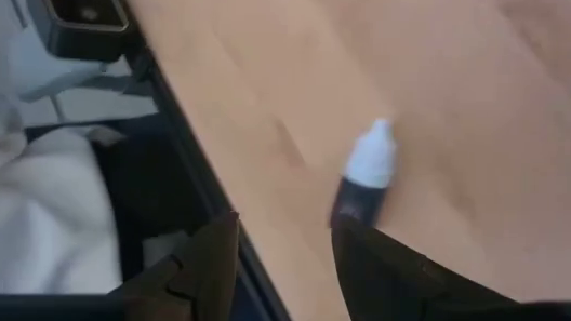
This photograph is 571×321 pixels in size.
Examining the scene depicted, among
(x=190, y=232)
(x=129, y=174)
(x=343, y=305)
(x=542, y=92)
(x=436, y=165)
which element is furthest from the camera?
(x=129, y=174)

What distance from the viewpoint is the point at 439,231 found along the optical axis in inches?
5.39

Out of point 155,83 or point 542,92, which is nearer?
point 542,92

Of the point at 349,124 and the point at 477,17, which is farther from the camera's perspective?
the point at 349,124

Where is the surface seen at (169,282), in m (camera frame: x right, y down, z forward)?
(-0.021, 0.022, 0.061)

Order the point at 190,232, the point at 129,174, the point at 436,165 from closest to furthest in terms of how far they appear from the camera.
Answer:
the point at 436,165
the point at 190,232
the point at 129,174

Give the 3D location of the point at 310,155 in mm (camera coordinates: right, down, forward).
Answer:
(11, -2, 164)

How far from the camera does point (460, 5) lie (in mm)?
123

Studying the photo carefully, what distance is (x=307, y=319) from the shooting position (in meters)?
0.18

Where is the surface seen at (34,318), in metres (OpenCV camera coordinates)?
(-0.024, 0.015, 0.032)

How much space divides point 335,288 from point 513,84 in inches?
4.31

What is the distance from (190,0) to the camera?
194mm

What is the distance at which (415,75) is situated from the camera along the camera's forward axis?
0.13 m

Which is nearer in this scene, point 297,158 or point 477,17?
point 477,17

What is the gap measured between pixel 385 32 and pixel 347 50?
16 mm

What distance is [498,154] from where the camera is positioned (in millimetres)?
123

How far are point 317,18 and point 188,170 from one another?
0.381ft

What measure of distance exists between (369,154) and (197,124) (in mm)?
111

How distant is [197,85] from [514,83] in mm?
150

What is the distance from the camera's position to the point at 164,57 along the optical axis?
21.4 cm

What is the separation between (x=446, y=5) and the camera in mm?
125

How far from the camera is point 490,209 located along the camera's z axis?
0.13 m

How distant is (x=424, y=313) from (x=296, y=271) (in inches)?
4.81
